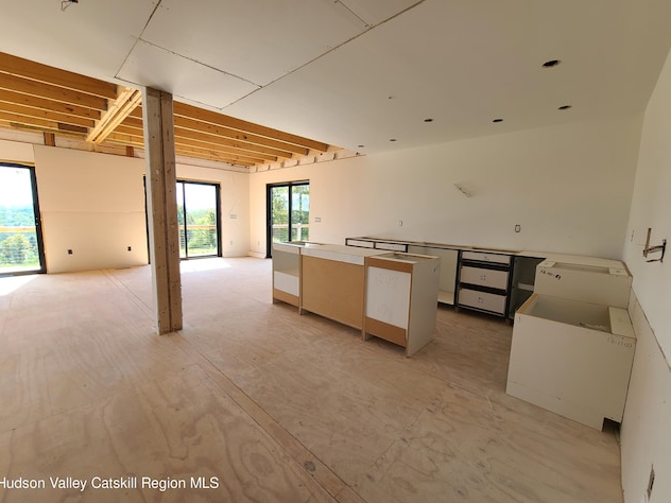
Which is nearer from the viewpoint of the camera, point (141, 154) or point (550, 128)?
point (550, 128)

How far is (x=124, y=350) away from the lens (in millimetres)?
2661

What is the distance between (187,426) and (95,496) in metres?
0.49

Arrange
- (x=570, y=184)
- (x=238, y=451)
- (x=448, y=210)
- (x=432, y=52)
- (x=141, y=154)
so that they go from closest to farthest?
(x=238, y=451) < (x=432, y=52) < (x=570, y=184) < (x=448, y=210) < (x=141, y=154)

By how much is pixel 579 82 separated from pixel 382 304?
103 inches

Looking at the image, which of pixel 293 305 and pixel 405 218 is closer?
pixel 293 305

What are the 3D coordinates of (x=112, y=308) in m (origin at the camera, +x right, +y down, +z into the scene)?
(-3.09, 0.79, 3.80)

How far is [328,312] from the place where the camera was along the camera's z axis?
3.37 metres

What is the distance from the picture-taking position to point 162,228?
2.97m

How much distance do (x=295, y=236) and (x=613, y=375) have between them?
22.4 feet

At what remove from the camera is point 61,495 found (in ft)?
4.29

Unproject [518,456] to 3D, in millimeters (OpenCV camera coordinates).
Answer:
(1061, 1191, 1604)

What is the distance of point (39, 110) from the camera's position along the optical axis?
427 cm

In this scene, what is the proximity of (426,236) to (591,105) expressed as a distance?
2599 mm

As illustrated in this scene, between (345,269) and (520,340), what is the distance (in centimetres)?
172

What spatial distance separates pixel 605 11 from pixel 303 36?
1794 mm

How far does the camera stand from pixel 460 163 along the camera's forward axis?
4.43 meters

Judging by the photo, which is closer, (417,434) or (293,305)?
(417,434)

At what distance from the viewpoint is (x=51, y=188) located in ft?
18.3

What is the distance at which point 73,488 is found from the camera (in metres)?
1.34

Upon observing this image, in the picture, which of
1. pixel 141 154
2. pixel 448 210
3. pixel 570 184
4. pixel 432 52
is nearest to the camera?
pixel 432 52

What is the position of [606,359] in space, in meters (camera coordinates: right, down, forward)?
(1.76, 0.70, 1.80)

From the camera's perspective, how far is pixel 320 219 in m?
6.70
